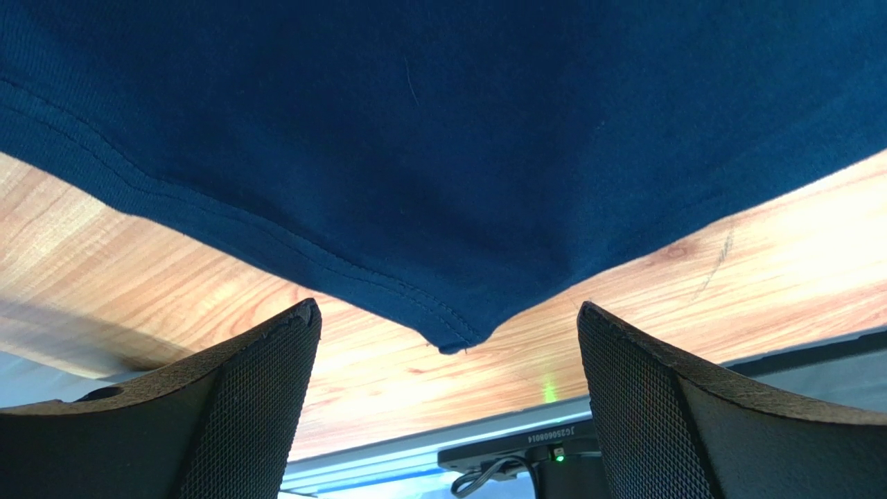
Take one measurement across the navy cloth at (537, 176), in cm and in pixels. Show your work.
Actual size ~ 20.3 cm
Opposite edges: (57, 176), (822, 176)
Size in pixels = 822 - 57 = 765 px
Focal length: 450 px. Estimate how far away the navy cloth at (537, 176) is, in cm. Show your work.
Depth = focal length * actual size / size in pixels = 450 * 20.3 / 765 = 11.9 cm
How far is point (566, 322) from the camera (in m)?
0.189
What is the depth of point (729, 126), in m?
0.108
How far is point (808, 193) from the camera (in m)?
0.129
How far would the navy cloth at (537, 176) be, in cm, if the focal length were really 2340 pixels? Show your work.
Depth = focal length * actual size / size in pixels = 2340 * 20.3 / 765 = 62.1 cm
